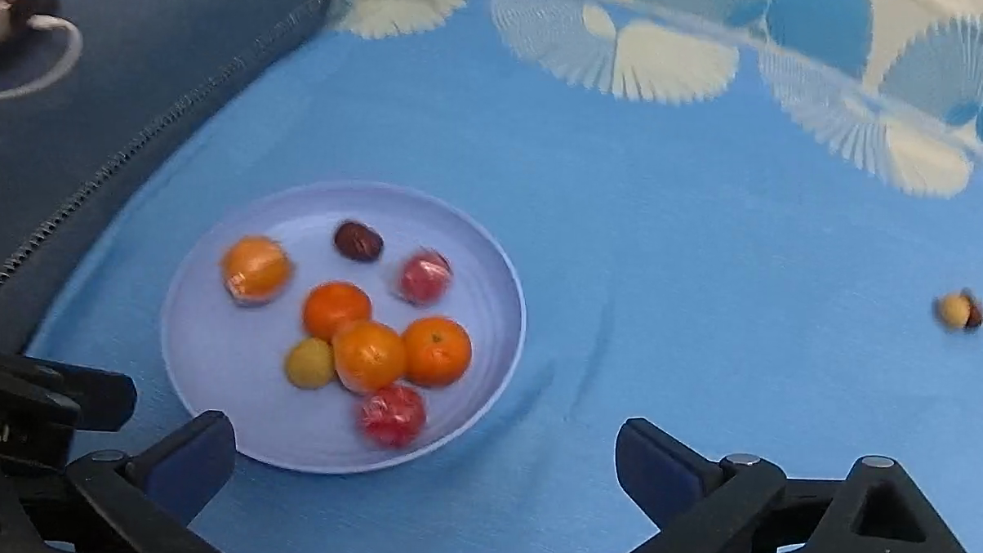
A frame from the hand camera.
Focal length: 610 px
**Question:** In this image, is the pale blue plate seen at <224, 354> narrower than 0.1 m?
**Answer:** No

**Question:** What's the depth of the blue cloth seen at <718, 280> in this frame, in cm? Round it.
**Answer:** About 37 cm.

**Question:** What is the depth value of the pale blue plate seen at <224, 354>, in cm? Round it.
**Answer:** About 33 cm from the camera.

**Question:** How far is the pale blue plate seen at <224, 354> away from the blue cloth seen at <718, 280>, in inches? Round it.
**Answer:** The distance is about 12 in.

